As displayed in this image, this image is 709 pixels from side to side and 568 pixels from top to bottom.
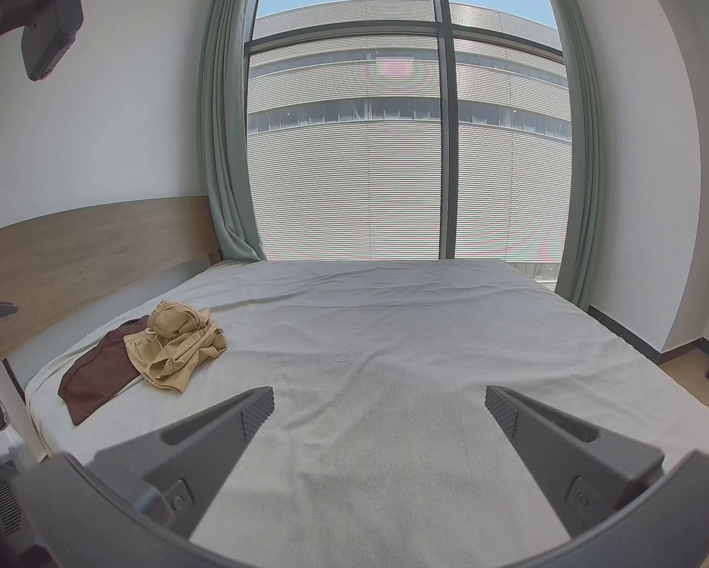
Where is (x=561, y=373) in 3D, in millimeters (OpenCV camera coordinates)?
(466, 214, 379)

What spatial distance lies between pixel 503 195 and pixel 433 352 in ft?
4.221

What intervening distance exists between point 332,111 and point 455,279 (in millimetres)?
1293

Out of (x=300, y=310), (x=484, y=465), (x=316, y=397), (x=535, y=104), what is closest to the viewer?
(x=484, y=465)

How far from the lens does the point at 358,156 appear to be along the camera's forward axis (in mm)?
1350

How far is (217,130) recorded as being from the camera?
1.191 m

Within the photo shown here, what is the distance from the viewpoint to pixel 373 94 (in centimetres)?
120.8

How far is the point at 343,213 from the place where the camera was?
1.476 m

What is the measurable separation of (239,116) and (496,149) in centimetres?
167.3

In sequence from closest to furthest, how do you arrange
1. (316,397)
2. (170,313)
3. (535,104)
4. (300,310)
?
(316,397)
(170,313)
(300,310)
(535,104)

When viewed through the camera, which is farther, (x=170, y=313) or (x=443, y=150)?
(x=443, y=150)

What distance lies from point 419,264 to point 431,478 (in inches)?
44.94

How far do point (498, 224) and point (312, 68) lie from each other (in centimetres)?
165.8

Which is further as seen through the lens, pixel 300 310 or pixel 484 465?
pixel 300 310

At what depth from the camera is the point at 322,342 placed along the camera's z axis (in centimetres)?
61.8

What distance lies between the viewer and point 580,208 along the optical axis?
1.042 m

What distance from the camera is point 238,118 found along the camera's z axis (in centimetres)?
119.1

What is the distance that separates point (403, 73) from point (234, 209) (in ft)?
4.726

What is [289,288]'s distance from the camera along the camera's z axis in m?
1.013

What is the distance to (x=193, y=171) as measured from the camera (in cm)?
129.2

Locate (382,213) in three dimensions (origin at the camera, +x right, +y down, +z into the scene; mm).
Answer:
(180, -463, 1461)

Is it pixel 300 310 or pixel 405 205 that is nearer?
pixel 300 310

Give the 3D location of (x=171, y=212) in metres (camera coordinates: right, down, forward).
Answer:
(-1.072, -0.398, 1.110)
